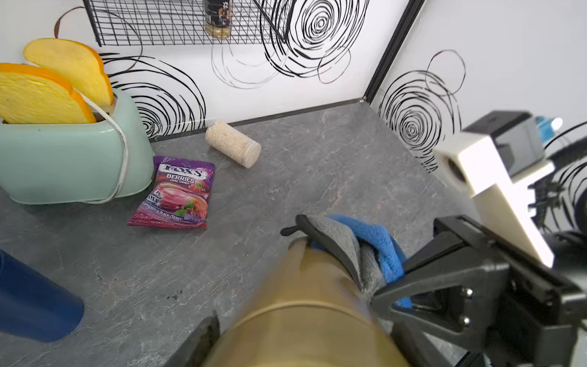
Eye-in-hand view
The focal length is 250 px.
Q: Verify: the cloth at pixel (378, 245) has smaller depth from the camera than the spot at (80, 15). Write 1 for yes and 0 for no.
A: 1
Q: Verify: the spot at (175, 301) has smaller depth from the camera than the spot at (556, 29). Write 1 for yes and 0 for no.
A: 1
Q: Verify: the spot at (373, 47) has smaller depth from the camera than the spot at (497, 174). Write 1 for yes and 0 for no.
A: 0
Q: Verify: the spot at (5, 365) has smaller depth from the camera than the spot at (162, 33). Write 1 for yes and 0 for no.
A: 1
